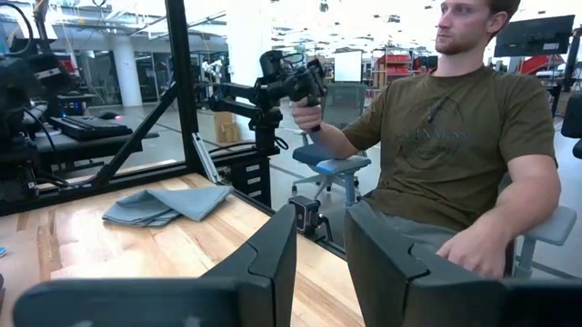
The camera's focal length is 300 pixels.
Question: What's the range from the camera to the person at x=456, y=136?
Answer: 0.679 m, roughly.

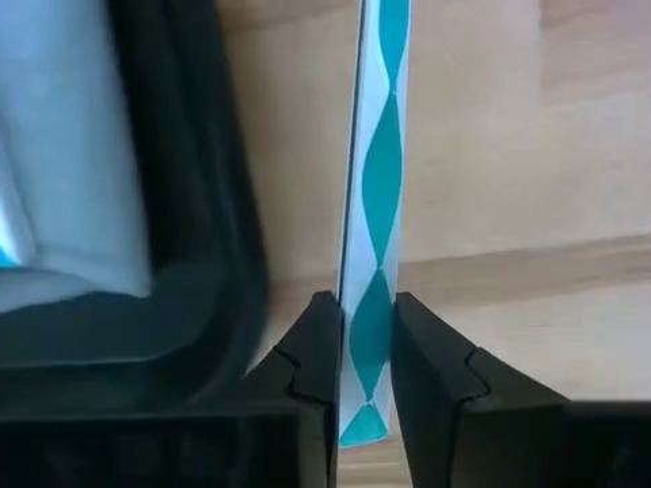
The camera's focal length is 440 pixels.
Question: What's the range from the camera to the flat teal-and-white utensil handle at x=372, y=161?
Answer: 0.095 m, roughly.

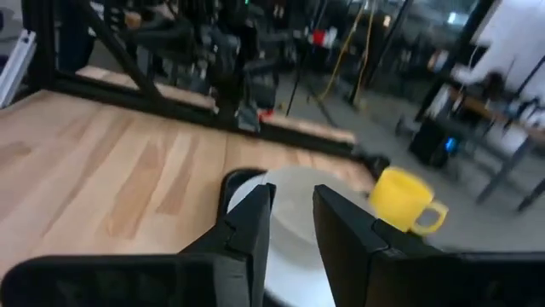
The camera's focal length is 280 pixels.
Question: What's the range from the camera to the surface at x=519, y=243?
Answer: 2.216 m, roughly.

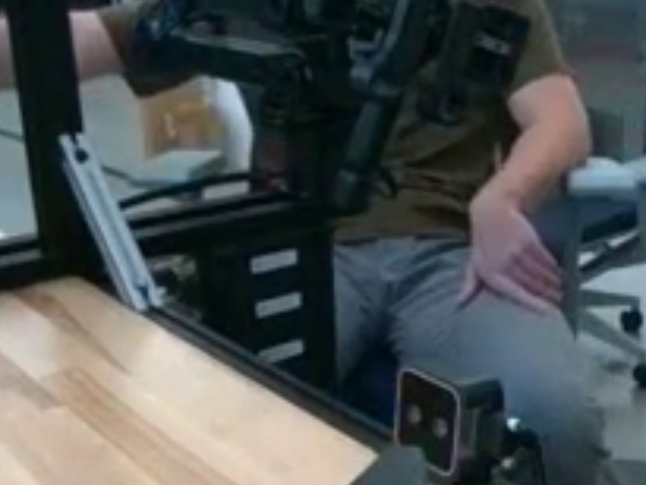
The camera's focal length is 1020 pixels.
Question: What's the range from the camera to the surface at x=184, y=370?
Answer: 0.636 m, roughly.

